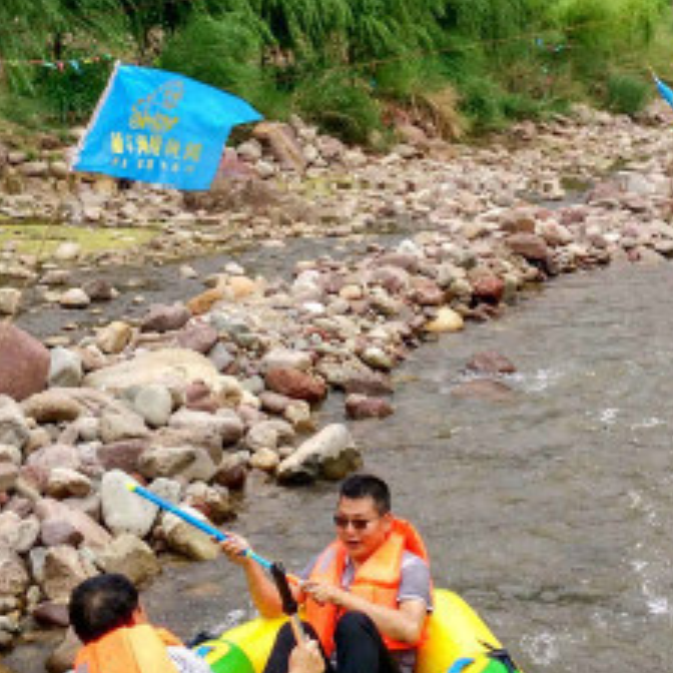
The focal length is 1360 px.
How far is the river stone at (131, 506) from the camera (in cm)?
637.5
